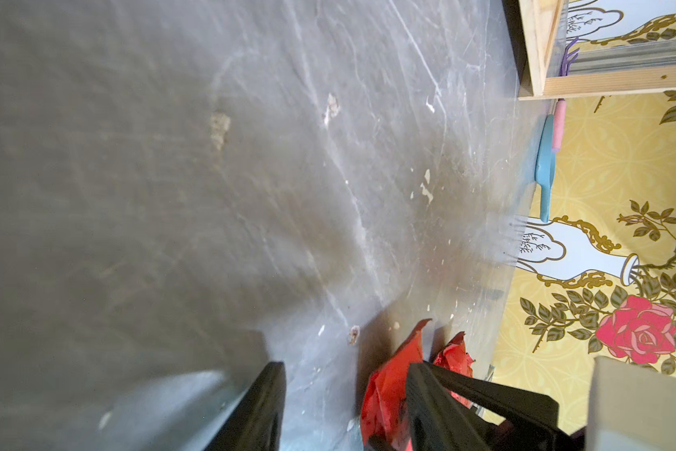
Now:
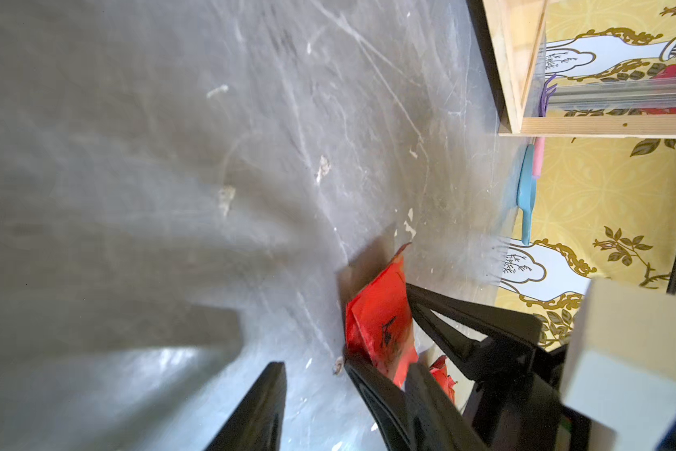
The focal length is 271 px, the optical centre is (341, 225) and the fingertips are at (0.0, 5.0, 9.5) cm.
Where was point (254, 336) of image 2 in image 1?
[259, 294]
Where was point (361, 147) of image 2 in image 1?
[373, 90]
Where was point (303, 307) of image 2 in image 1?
[314, 267]
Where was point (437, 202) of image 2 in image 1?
[455, 166]
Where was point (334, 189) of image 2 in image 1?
[345, 135]
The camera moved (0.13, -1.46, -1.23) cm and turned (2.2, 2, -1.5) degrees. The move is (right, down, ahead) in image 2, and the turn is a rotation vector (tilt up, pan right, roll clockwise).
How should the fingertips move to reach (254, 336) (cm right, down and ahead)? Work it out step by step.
Same point in image 1: (259, 294)
Lens distortion: small, but non-square pixels can throw off triangulation
Depth by eye ≈ 10.4 cm
Right of the camera ≈ -3.3 cm
Down from the camera ≈ 4.0 cm
From the fingertips = (right, down, depth) − fingertips = (-3.3, 4.0, 10.4) − (0.0, 5.0, 9.5) = (-3.3, -1.0, 0.9) cm
If I closed now, would that point be between the fingertips? maybe
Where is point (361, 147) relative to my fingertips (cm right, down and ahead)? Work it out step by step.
Same point in image 1: (373, 90)
Lens distortion: small
Corrected for the turn = (373, 90) rotated by (-2.2, -2, 1.5) degrees = (366, 104)
Shift in y = 104 − 147 = -43 px
Pixels from centre = 104 − 225 = -121 px
Depth = (focal length × move down − pixels from centre × move ahead) / shift = (271 × (-1.46) − (-121) × (-1.23)) / (-43) = (-395.66 − 148.83) / (-43) = -544.49 / (-43) = 12.7 cm
Right of the camera ≈ 0.9 cm
Down from the camera ≈ -3.4 cm
From the fingertips = (right, down, depth) − fingertips = (0.9, -3.4, 12.7) − (0.0, 5.0, 9.5) = (0.9, -8.4, 3.2) cm
If I closed now, would that point be between the fingertips? no
